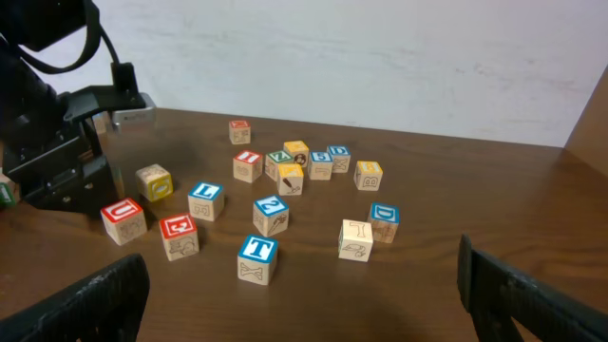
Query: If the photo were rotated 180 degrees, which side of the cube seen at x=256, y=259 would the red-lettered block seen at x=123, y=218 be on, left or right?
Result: Right
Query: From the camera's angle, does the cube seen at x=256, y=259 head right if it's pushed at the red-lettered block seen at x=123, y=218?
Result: No
